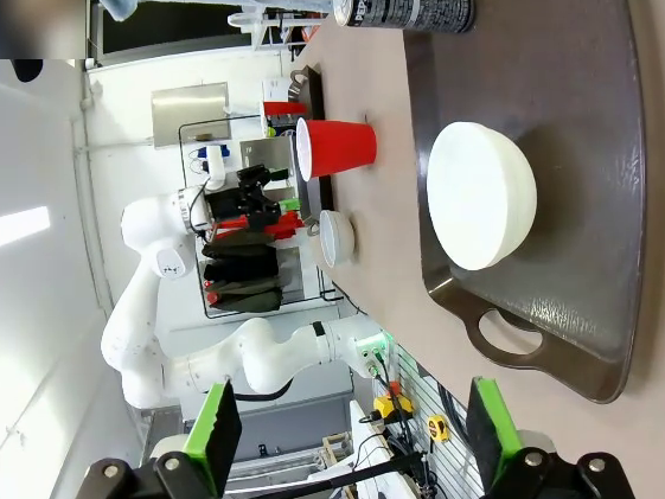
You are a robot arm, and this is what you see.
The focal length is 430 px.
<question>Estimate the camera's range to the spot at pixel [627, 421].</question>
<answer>23.2 cm</answer>
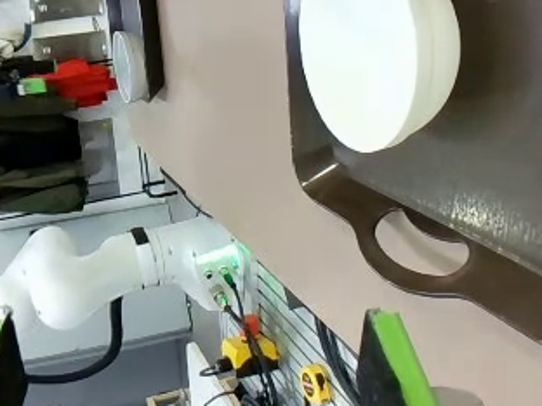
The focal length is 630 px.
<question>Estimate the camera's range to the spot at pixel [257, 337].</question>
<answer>110.7 cm</answer>
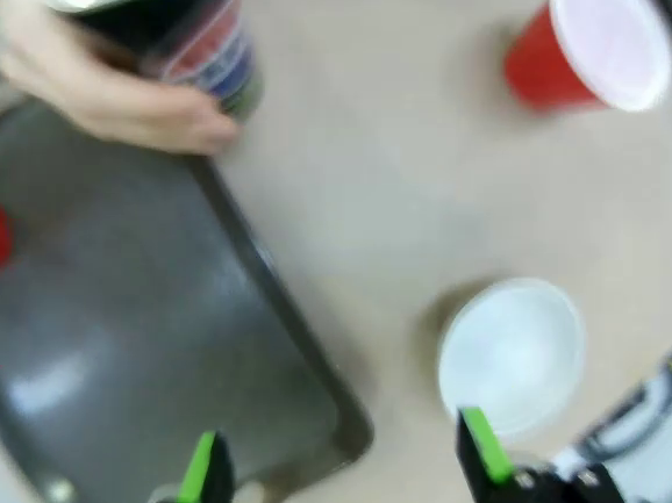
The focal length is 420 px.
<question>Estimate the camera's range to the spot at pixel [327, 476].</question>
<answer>27.7 cm</answer>
